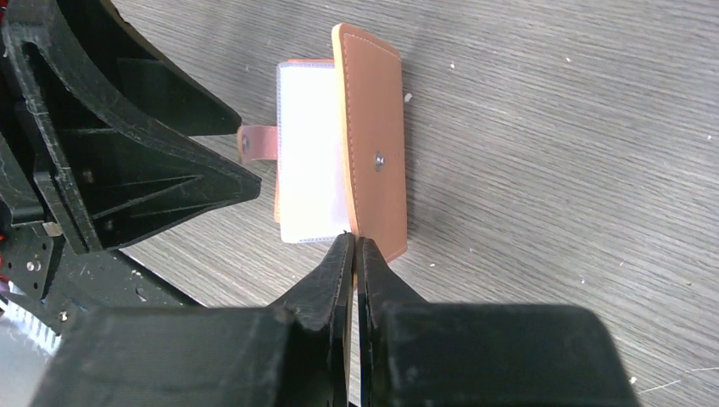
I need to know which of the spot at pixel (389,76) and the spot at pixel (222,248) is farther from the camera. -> spot at pixel (222,248)
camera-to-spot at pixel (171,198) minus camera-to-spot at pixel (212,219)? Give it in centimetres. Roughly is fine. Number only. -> -9
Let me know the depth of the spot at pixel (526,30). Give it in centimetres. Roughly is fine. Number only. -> 19
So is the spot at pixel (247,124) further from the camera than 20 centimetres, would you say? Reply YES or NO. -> YES.
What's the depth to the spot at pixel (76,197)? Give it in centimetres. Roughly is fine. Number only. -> 14
